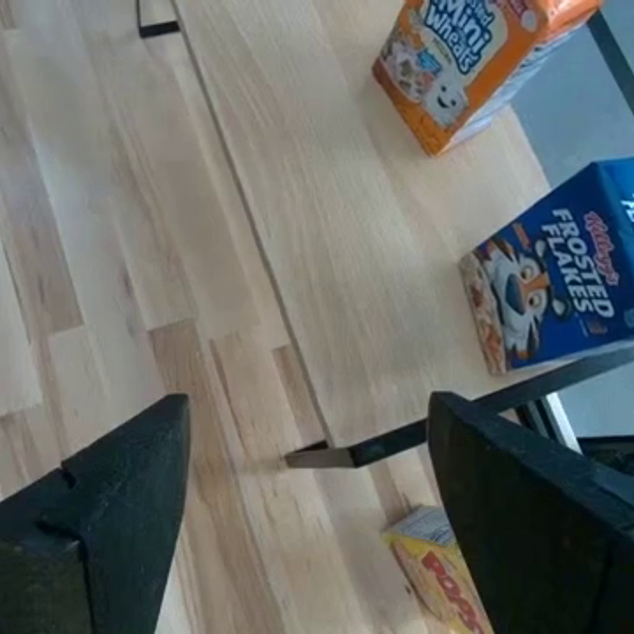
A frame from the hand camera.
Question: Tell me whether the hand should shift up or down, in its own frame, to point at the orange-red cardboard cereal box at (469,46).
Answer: up

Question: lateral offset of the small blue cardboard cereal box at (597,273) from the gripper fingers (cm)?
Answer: 13.1 centimetres to the right

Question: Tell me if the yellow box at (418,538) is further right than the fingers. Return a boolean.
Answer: true

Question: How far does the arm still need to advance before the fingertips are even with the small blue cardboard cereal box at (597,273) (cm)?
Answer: approx. 13.5 centimetres

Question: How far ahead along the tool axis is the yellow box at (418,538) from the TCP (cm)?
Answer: approx. 21.2 centimetres

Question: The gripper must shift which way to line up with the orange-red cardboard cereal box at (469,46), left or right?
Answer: right

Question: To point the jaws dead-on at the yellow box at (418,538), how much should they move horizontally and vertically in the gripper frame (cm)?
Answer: 9.4 centimetres to the right, 21.9 centimetres down

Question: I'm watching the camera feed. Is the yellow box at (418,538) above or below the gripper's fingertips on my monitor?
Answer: below

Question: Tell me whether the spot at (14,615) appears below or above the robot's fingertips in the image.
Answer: below

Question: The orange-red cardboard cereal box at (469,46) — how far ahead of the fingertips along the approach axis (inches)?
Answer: approx. 8.9 inches

